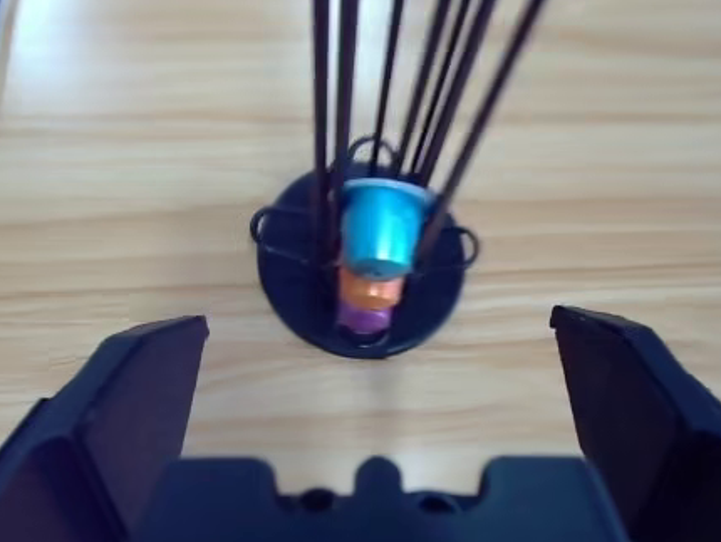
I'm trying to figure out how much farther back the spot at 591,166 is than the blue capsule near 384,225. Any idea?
0.14 m

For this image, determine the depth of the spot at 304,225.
0.27 m

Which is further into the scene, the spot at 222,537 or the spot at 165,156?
The spot at 165,156

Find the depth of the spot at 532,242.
0.29 m

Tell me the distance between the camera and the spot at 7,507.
0.06 m

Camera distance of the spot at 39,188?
0.27 m

